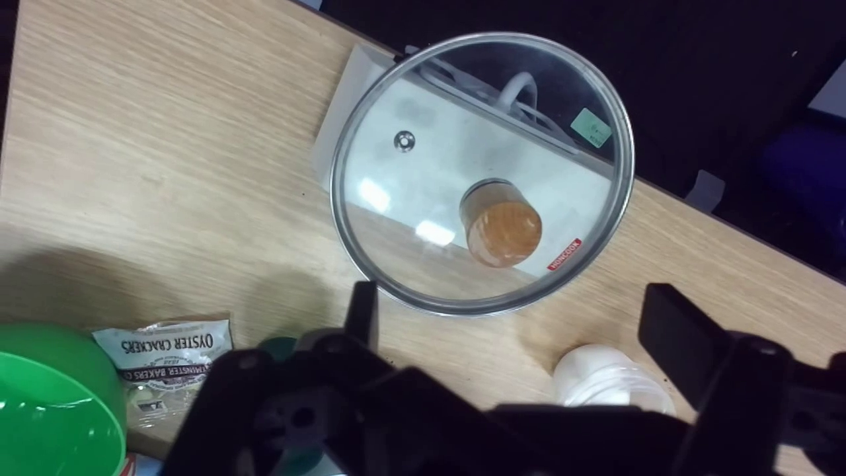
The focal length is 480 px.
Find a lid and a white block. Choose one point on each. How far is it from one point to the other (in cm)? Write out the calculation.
Lid: at (429, 179), depth ≈ 28.2 cm
White block: at (347, 106), depth ≈ 27.4 cm
Difference in the image plane ≈ 6.2 cm
Depth difference = 28.2 - 27.4 = 0.8 cm
Straight-line distance = √(difference in the image plane² + depth difference²) = √(6.2² + 0.8²) = 6.3 cm
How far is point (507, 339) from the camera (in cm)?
43.0
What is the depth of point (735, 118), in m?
1.180
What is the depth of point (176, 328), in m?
0.378
